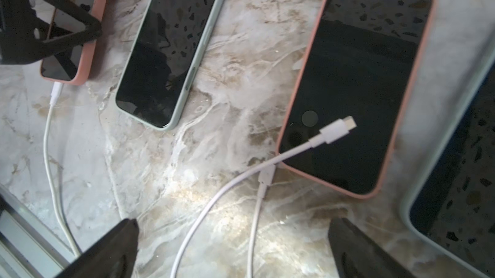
| the pink-cased phone near <374, 192> horizontal side vs hand | right |
| jaw tips to the pink-cased phone near <374, 192> forward along the gripper's pointing direction (centimeters) | 4.0 |
